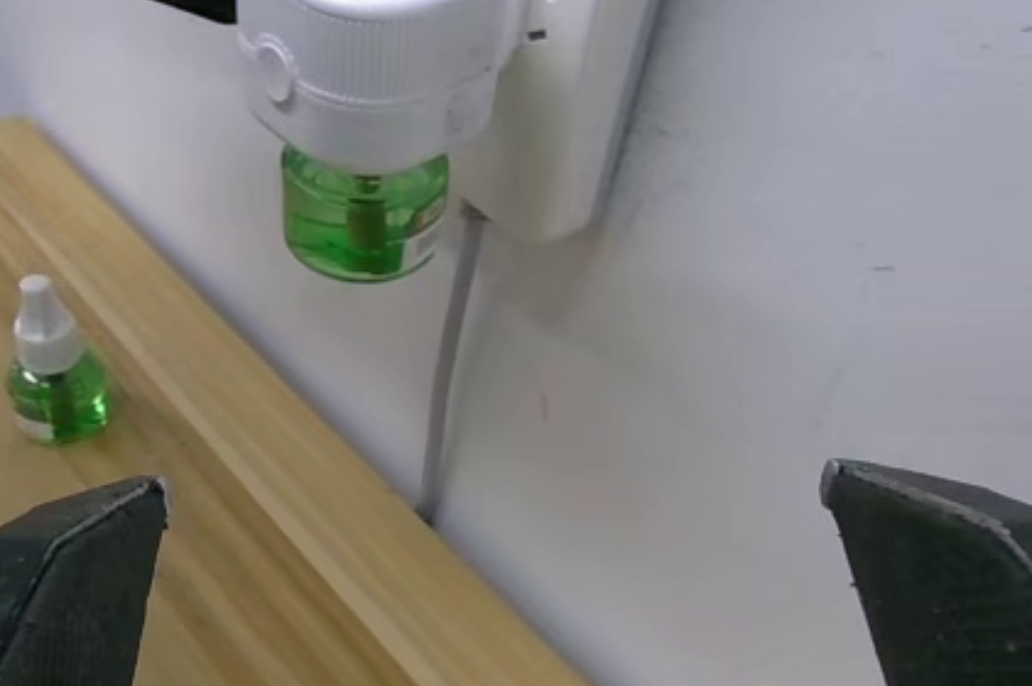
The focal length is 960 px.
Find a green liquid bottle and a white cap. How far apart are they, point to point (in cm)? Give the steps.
Green liquid bottle: pixel (356, 226), depth ≈ 24.2 cm
White cap: pixel (52, 344), depth ≈ 41.1 cm
Difference in the image plane ≈ 14.5 cm
Depth difference = 41.1 - 24.2 = 16.9 cm
Distance = √(difference in the image plane² + depth difference²) = √(14.5² + 16.9²) = 22.3 cm
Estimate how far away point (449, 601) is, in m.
0.388
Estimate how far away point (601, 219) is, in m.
0.283
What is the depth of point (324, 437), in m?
0.452
